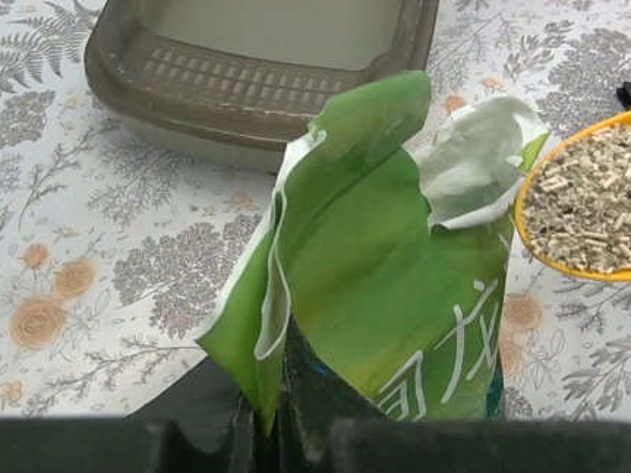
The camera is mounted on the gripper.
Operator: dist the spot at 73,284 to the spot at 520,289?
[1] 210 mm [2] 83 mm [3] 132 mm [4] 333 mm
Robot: 4
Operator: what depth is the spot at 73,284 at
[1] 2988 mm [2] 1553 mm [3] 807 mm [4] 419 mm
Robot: 4
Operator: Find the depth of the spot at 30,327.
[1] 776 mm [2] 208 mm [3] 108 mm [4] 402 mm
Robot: 4
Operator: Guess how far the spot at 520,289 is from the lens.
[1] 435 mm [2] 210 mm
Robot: 1
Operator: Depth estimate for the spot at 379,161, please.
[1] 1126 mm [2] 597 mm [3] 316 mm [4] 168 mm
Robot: 4
